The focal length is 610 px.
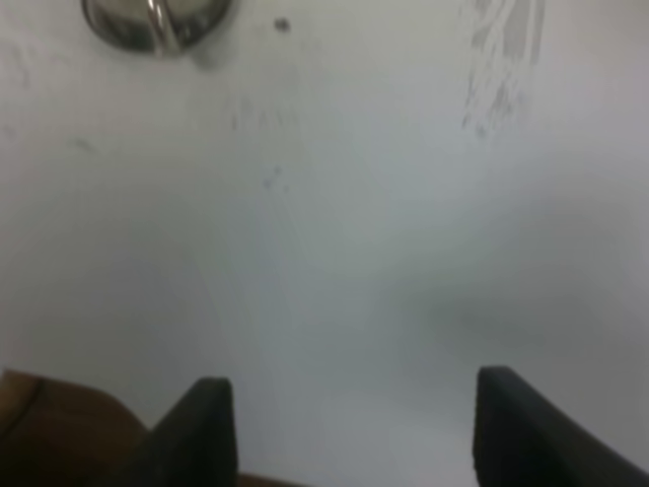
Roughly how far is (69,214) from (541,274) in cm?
26.6

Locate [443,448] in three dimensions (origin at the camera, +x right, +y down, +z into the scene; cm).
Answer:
(6.1, 10.1, 31.0)

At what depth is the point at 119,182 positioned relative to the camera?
1.165 ft

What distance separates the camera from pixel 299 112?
36.9cm

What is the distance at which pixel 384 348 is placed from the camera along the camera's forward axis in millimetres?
325

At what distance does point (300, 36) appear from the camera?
0.385 meters

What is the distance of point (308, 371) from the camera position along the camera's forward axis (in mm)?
322

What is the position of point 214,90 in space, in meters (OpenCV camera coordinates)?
(-0.066, -0.095, 0.373)

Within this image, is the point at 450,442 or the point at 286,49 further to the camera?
the point at 286,49

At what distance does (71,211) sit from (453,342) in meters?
0.225

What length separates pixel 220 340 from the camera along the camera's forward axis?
32.8 centimetres

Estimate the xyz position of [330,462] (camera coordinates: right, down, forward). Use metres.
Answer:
(0.004, 0.108, 0.308)

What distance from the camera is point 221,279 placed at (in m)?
0.338

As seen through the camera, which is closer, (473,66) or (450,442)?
(450,442)

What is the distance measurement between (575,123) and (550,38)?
6.0cm

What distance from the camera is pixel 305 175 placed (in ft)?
1.169

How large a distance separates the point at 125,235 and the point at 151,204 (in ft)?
0.076

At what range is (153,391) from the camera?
1.049 ft

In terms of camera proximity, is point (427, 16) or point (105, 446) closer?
point (105, 446)

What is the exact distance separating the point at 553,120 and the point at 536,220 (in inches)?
2.57

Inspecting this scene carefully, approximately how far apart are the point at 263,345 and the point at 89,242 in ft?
0.374
